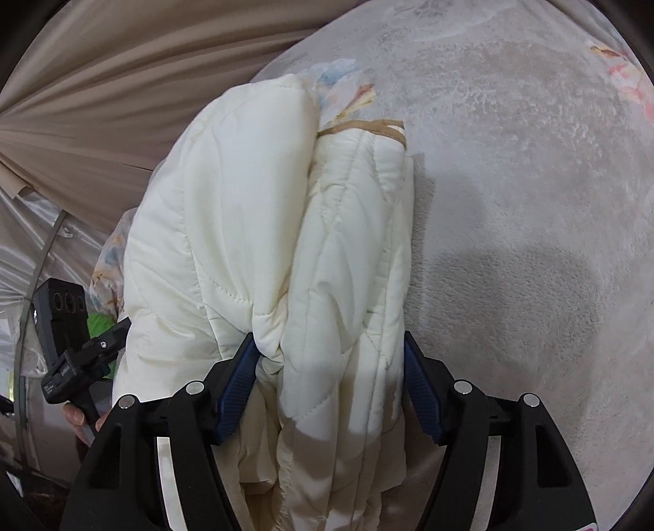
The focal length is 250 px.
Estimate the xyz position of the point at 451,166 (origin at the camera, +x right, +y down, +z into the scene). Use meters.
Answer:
(0.078, -0.068, 0.137)

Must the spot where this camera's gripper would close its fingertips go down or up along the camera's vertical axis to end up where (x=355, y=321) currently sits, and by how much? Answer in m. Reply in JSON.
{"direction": "up", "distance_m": 0.020}

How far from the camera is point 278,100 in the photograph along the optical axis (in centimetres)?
7.8

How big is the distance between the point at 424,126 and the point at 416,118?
13 millimetres

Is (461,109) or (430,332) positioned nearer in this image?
(430,332)

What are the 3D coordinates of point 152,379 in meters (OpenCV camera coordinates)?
(-0.086, 0.052, 0.093)

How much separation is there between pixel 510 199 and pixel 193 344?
176 millimetres

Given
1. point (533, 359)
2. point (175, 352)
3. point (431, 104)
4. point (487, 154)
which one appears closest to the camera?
point (533, 359)

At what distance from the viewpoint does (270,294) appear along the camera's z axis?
3.30 inches

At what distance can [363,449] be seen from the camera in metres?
0.081

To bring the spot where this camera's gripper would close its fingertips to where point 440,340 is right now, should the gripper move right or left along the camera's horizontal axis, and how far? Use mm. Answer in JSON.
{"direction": "right", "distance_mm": 52}

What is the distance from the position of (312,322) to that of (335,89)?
0.284m

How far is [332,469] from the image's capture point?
0.243 feet

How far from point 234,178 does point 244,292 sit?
1.66 inches

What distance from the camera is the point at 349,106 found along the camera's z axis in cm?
22.1

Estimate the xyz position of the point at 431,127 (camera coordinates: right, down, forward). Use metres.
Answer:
(0.076, -0.109, 0.155)

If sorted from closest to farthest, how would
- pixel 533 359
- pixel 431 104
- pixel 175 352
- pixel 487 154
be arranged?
pixel 533 359 → pixel 175 352 → pixel 487 154 → pixel 431 104

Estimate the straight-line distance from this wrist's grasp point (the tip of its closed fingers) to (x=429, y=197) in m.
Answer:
0.103

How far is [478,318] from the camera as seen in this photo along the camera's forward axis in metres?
0.101

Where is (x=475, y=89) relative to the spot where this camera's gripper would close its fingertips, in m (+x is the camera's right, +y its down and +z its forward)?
(0.117, -0.184, 0.007)

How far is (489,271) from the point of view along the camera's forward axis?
0.343 ft

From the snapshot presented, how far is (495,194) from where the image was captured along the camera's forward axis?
114 mm

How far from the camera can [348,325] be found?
3.31 inches

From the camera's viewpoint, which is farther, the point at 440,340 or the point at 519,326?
the point at 440,340

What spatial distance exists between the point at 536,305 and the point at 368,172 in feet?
0.307

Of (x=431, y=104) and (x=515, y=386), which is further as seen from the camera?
(x=431, y=104)

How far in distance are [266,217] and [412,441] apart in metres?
0.116
